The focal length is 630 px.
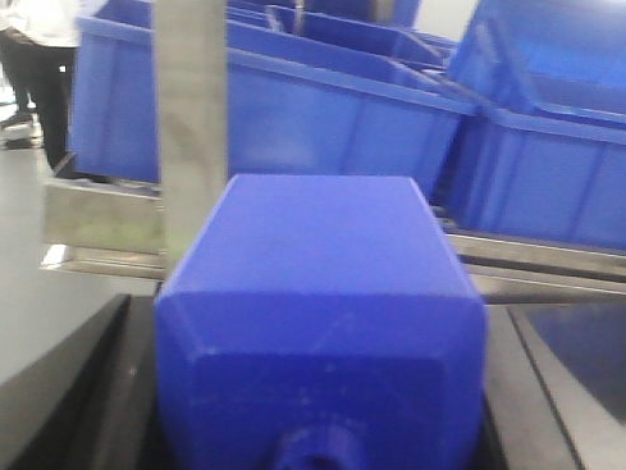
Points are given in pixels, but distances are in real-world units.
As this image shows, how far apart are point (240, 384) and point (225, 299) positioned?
11 millimetres

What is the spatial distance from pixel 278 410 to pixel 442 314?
0.02 meters

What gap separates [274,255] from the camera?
0.09m

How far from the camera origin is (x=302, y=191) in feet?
0.41

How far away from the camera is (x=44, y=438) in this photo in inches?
2.89

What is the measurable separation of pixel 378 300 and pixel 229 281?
0.02 metres

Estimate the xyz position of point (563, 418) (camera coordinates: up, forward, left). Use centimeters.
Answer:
(-2.4, 8.6, -3.3)

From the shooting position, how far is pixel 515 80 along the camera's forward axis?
75.8 centimetres

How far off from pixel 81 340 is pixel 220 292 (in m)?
0.03

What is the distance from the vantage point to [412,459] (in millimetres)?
84

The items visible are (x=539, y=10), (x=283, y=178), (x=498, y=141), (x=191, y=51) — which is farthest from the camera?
(x=539, y=10)

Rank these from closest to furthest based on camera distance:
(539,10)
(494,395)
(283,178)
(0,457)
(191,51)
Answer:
(0,457)
(494,395)
(283,178)
(191,51)
(539,10)

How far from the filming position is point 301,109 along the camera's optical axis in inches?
28.49

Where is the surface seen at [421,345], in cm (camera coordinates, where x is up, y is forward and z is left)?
(-1.3, 7.9, -1.3)

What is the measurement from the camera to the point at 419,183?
779 mm

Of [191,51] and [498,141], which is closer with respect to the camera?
[191,51]

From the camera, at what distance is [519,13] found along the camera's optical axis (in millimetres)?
995

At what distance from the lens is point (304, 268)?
89 mm

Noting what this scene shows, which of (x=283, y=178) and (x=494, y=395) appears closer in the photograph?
(x=494, y=395)

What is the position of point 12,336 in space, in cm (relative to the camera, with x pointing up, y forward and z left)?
(-28.2, 177.3, 83.9)

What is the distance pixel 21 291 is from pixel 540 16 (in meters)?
1.72

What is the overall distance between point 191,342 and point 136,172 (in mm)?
626
